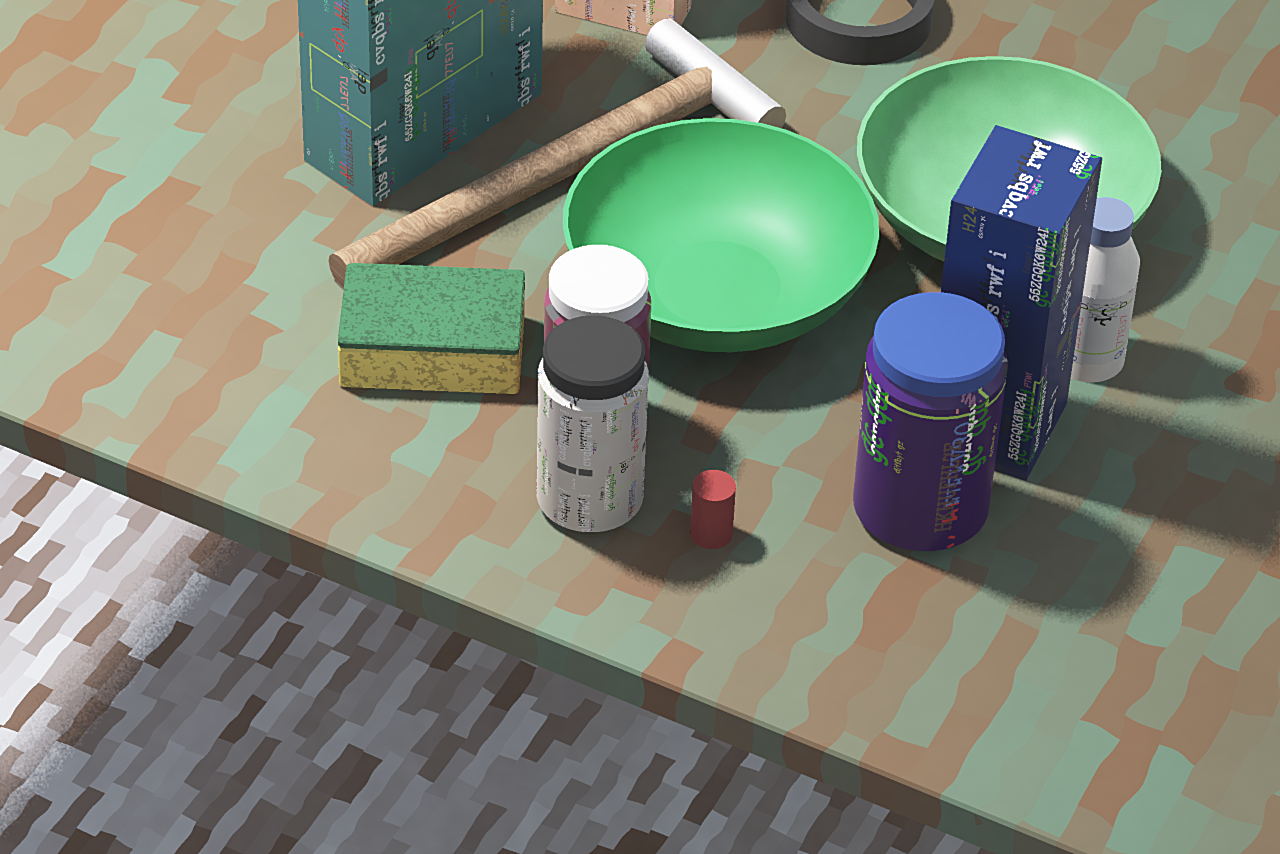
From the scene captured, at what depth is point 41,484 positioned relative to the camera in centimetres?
329.0

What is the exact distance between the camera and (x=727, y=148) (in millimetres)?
2535

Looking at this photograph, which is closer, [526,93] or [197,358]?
[197,358]

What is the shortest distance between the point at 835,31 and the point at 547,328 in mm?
401

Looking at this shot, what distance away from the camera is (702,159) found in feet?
8.323

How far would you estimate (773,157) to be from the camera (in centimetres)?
253.1

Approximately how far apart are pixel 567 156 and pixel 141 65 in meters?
0.298

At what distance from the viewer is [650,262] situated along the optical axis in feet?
8.229

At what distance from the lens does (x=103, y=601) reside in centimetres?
320.1

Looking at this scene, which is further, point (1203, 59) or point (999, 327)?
point (1203, 59)

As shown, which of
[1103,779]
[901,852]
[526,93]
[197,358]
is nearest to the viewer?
[1103,779]

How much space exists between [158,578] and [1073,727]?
1148mm

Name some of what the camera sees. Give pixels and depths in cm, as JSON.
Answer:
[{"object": "cylinder", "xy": [712, 509], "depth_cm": 232.1}, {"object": "bottle", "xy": [1107, 294], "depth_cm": 240.0}]

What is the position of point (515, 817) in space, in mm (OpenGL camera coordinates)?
(-94, -294, -3059)

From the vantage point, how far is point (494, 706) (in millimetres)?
3136

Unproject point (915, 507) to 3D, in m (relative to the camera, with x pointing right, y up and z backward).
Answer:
(0.157, -0.046, -2.316)

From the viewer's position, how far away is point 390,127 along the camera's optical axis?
251.3 centimetres

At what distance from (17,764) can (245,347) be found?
737 mm
